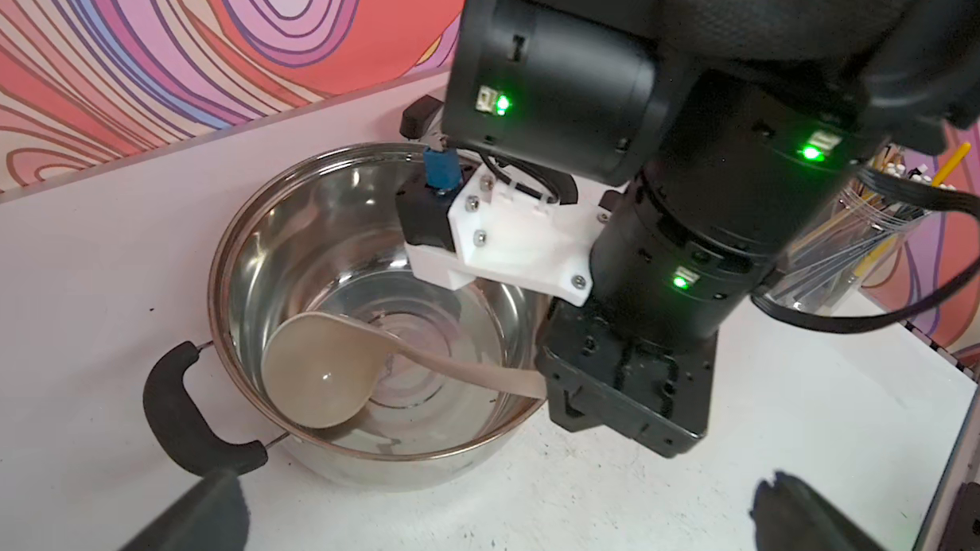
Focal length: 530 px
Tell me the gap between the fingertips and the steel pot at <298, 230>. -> I'd put it at 0.375 metres.
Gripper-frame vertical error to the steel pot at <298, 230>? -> Move the gripper 0.124 metres down.
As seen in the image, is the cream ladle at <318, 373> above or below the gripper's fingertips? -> In the image, the cream ladle at <318, 373> is above the gripper's fingertips.
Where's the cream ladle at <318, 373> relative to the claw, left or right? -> Left.
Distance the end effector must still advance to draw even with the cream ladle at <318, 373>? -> Around 0.221 metres forward.
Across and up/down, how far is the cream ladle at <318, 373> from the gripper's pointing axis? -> Move 0.129 metres left and 0.180 metres down.
